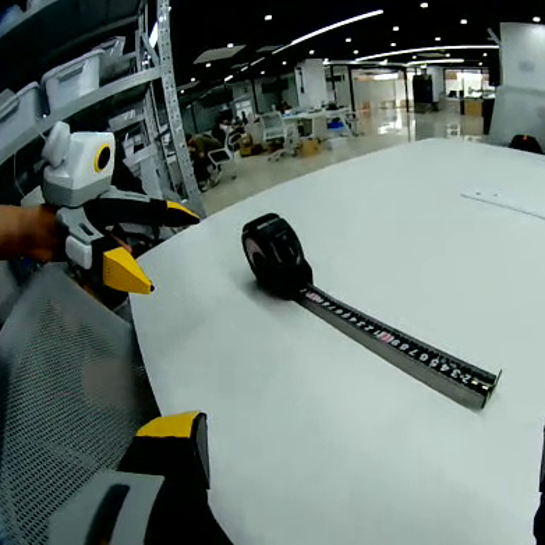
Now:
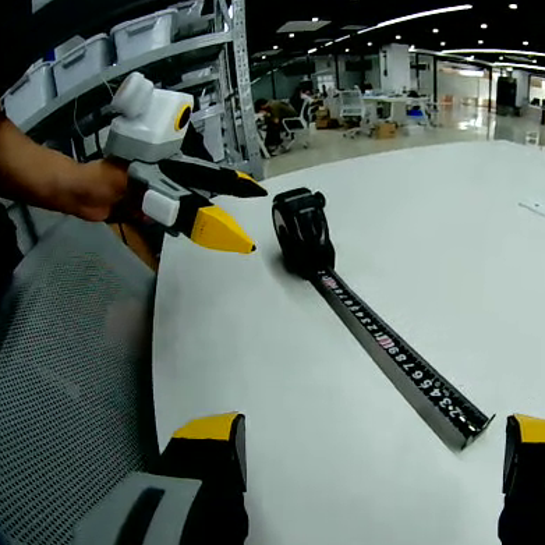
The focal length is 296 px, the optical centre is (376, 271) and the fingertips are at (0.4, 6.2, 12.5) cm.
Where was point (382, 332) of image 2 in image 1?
[379, 330]
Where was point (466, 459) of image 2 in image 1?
[486, 415]
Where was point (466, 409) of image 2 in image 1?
[474, 373]
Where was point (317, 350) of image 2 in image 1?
[315, 361]
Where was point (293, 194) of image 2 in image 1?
[263, 221]
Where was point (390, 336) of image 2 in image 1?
[388, 331]
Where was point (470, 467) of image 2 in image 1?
[493, 421]
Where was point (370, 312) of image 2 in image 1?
[361, 316]
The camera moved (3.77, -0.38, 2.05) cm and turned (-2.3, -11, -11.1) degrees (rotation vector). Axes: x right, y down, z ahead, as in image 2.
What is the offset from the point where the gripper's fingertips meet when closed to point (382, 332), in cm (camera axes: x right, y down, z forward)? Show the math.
Same point in image 1: (379, 330)
Lens distortion: small
With the camera's turn undone = (379, 330) rotated by (2.3, 11, 11.1) degrees = (426, 324)
Disparity in x = 426 - 382 = 44 px
Pixels from centre = 426 - 376 = 50 px
Depth = (focal length * move right - pixels from centre * move ahead) / disparity = (296 * 3.77 - 50 * 2.05) / 44 = (1115.92 - 102.5) / 44 = 1013.42 / 44 = 23.0 cm
Right of the camera = (x - centre x) * depth / focal length = (382 - 376) * 23.0 / 296 = 0.5 cm
Down from the camera = (y - centre y) * depth / focal length = (332 - 271) * 23.0 / 296 = 4.7 cm
From the fingertips = (right, down, depth) - fingertips = (0.5, 4.7, 23.0) - (0.4, 6.2, 12.5) = (0.1, -1.5, 10.5) cm
Between the fingers? no
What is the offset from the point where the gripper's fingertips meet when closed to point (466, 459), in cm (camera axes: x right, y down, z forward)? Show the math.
Same point in image 1: (486, 415)
Lens distortion: large, but it has little effect on this depth
With the camera's turn undone = (486, 415) rotated by (2.3, 11, 11.1) degrees = (521, 437)
Disparity in x = 521 - 466 = 55 px
Pixels from centre = 521 - 376 = 145 px
Depth = (focal length * move right - pixels from centre * move ahead) / disparity = (296 * 3.77 - 145 * 2.05) / 55 = (1115.92 - 297.25) / 55 = 818.67 / 55 = 14.9 cm
Right of the camera ~ 5.5 cm
Down from the camera ~ 11.5 cm
From the fingertips = (right, down, depth) - fingertips = (5.5, 11.5, 14.9) - (0.4, 6.2, 12.5) = (5.1, 5.3, 2.4) cm
Between the fingers? no
